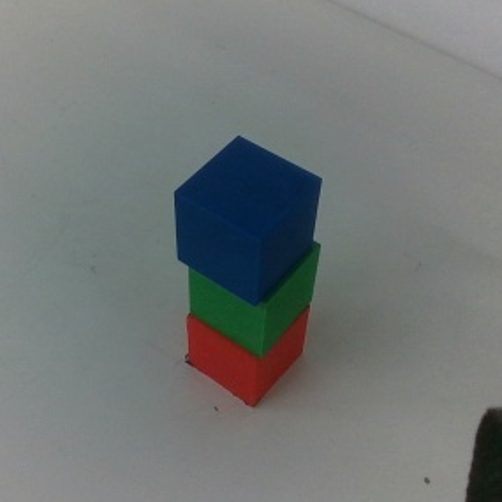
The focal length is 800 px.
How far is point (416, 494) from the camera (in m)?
0.429
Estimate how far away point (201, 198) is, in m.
0.361
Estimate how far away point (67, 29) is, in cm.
68.5
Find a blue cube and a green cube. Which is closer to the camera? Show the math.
Blue cube: at (247, 198), depth ~ 36.0 cm
Green cube: at (251, 323), depth ~ 40.3 cm
Comparison: 36.0 < 40.3
Closer: blue cube
